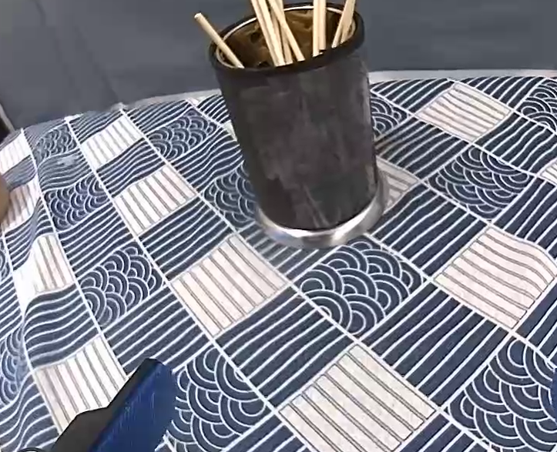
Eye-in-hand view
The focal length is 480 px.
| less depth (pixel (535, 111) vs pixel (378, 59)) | pixel (535, 111) |
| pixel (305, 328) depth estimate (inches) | 13.3 |
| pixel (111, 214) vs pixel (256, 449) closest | pixel (256, 449) |
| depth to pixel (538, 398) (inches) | 10.1 |
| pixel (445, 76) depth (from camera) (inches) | 19.8 |
